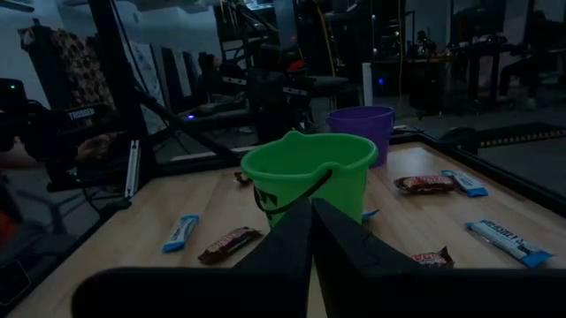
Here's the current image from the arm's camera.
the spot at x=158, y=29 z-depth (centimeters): 522
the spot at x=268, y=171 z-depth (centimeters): 41
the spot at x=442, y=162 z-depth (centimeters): 61
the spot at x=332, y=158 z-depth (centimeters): 42
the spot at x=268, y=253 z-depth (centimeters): 6
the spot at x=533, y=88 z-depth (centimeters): 438
